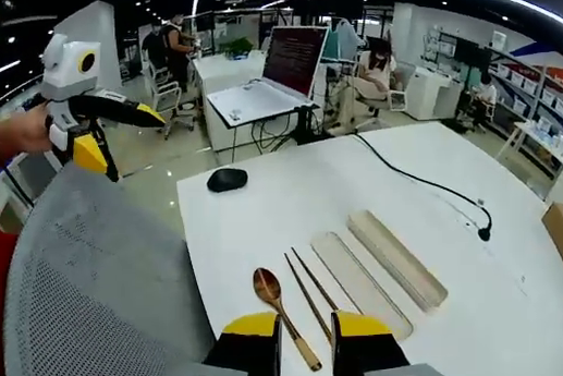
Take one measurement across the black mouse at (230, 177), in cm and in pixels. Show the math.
Actual size: about 9.9 cm
Endpoints: (207, 183), (247, 174)
Size in the image = sqrt((247 - 207)^2 + (183 - 174)^2) = 41 px
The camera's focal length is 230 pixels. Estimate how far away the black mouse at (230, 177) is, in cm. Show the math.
Distance from the camera = focal length * actual size / size in the image = 230 * 9.9 / 41 = 55.5 cm
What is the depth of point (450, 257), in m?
0.403
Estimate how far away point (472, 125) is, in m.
3.357
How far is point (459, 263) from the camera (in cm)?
39.1
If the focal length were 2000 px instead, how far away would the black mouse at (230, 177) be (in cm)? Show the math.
Distance from the camera = focal length * actual size / size in the image = 2000 * 9.9 / 41 = 482.9 cm
